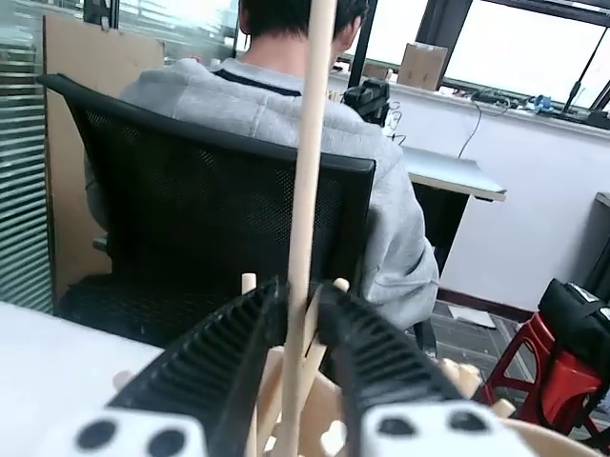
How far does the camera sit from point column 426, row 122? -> 1.94 metres or so.
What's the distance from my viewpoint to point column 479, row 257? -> Roughly 2.09 metres.
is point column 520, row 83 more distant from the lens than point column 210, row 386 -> yes
